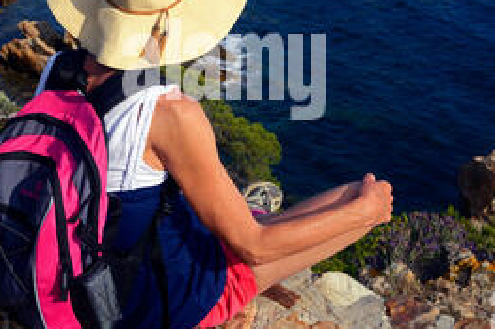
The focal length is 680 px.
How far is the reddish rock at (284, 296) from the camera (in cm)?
322.7
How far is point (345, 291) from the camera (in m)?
3.352
